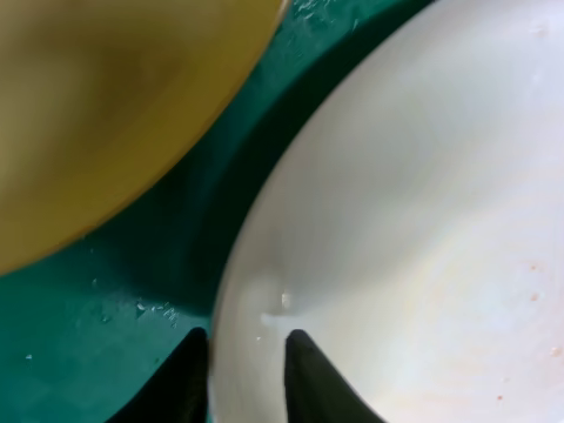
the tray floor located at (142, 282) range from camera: 10.1 centimeters.
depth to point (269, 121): 9.4 centimeters.
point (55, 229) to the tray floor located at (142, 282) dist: 3.2 centimeters.
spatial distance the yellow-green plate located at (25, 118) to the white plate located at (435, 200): 10.5 centimeters.
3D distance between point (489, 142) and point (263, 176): 6.2 centimeters.
